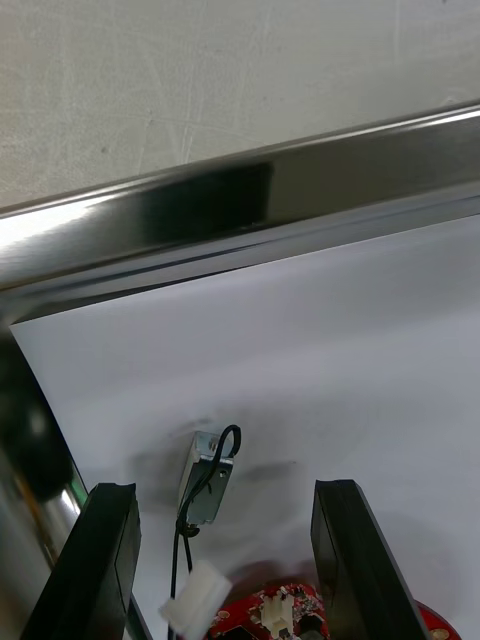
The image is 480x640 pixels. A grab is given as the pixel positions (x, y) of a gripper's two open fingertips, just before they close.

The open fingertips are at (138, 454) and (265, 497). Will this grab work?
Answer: Yes

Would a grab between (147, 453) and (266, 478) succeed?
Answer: Yes

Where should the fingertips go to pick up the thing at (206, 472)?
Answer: [[142, 467], [258, 496]]

